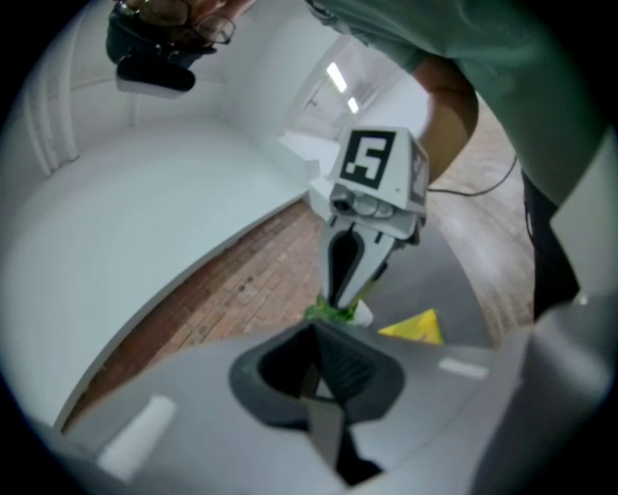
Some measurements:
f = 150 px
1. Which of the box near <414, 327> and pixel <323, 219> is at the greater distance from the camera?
pixel <323, 219>
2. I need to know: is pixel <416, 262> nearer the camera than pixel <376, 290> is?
Yes.
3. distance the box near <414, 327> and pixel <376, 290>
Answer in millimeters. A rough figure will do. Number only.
260
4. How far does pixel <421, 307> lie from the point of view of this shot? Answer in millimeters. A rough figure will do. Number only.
327
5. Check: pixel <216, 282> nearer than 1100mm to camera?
Yes.
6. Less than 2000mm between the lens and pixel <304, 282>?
Yes.
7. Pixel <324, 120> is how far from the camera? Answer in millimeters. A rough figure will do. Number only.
3271
